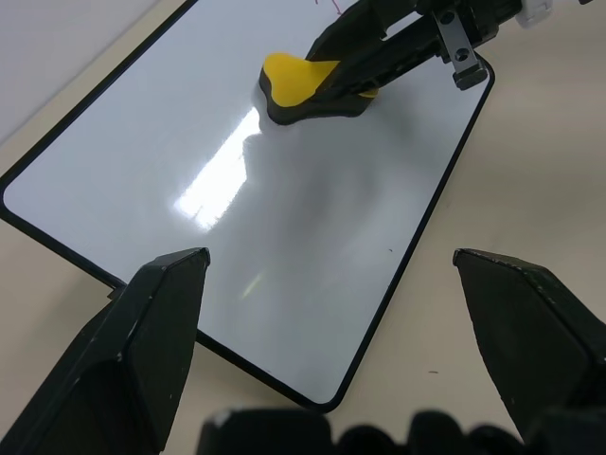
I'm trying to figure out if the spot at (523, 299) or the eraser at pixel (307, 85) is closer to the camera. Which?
The spot at (523, 299)
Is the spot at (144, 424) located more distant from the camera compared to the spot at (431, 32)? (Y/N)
N
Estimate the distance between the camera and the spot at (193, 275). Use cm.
9 cm
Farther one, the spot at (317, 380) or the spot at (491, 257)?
The spot at (317, 380)
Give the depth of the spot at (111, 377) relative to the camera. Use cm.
6 cm
